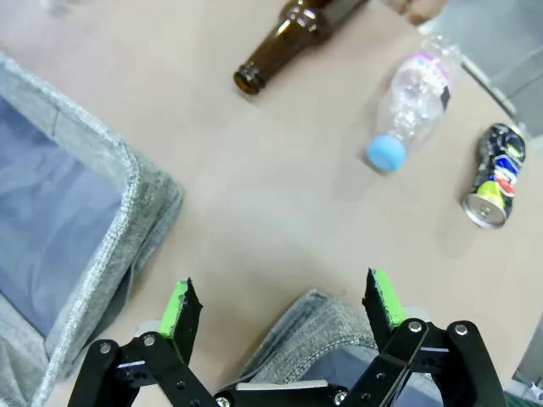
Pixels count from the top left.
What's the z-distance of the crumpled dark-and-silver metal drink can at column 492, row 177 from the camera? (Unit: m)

About 0.247 metres from the camera.

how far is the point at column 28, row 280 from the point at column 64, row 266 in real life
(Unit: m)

I'd say 0.048 metres.

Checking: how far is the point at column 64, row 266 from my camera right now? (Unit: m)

It's roughly 0.227 metres from the lens.

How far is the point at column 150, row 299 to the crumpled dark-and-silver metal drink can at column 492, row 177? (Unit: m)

Roughly 0.333 metres in a straight line.

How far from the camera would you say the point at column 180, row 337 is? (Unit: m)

0.106 metres from the camera.

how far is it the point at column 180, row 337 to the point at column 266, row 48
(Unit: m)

0.224 metres or so.

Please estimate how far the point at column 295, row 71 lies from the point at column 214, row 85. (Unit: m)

Best guess: 0.077 metres.

